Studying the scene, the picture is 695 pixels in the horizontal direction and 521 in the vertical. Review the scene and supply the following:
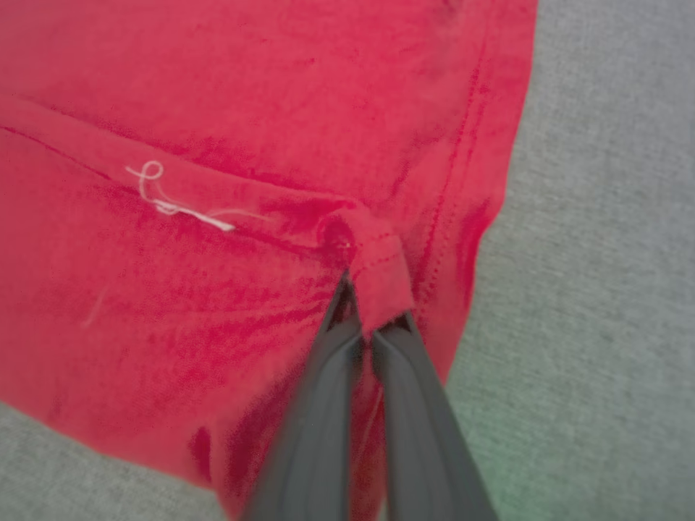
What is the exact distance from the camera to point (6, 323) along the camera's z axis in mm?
101

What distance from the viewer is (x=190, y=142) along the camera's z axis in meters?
0.113

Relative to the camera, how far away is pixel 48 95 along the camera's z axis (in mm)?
120

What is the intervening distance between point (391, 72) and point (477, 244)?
6.5 cm

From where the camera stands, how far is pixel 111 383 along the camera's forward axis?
9.7 centimetres

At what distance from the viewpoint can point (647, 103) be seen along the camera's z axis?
118mm

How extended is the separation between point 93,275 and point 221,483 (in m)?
0.068

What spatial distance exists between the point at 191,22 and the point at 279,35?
0.033 metres

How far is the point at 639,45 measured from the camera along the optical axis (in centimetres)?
12.6

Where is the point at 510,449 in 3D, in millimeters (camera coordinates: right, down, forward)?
(43, 50, 92)

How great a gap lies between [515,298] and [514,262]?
0.011 m

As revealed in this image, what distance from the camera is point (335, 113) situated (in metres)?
0.114

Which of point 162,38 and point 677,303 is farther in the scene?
point 162,38

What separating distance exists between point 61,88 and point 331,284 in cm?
11.7

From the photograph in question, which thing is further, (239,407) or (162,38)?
(162,38)

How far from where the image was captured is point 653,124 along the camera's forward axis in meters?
0.116

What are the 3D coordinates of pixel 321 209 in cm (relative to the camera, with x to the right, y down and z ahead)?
(-0.7, -1.5, 10.1)

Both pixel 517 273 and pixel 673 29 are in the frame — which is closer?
pixel 517 273

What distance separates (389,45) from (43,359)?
0.472ft

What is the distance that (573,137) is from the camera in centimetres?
11.4

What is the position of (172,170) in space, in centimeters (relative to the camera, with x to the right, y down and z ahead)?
(-5.2, -2.7, 10.7)
